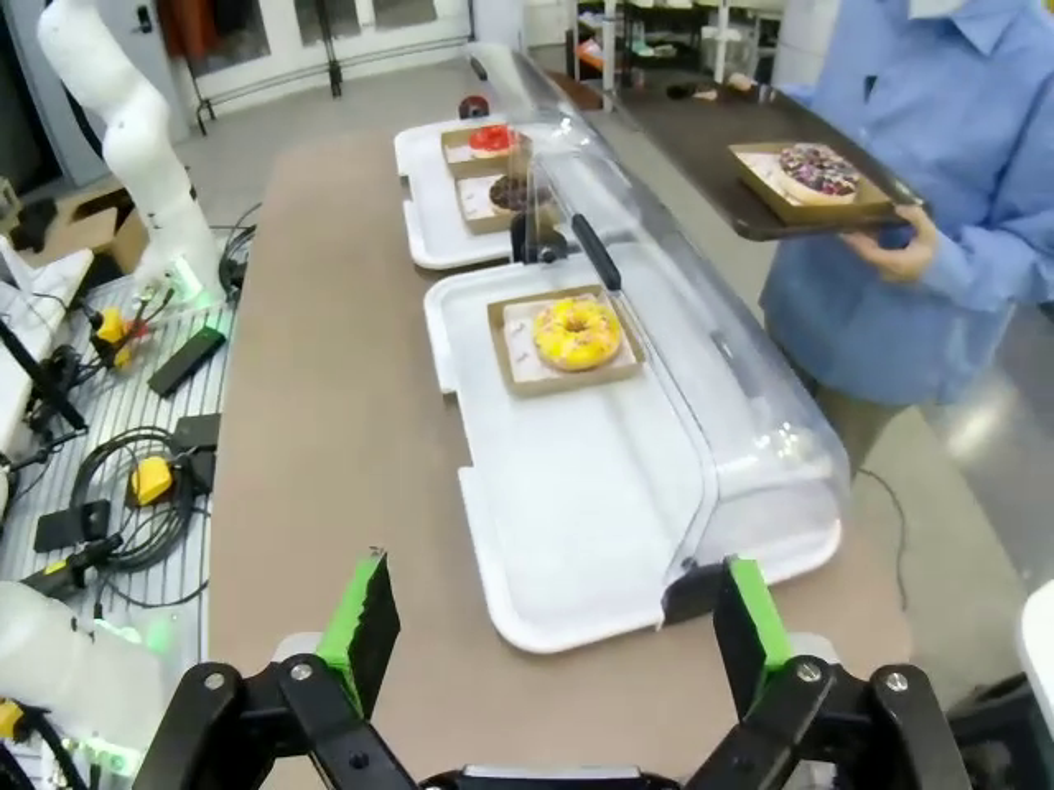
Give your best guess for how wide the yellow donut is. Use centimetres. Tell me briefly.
Best guess: 9.1 cm.
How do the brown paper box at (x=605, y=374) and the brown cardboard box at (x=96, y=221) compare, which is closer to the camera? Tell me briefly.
That would be the brown paper box.
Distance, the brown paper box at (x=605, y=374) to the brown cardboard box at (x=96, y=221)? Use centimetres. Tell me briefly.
Somewhere around 267.2 cm.
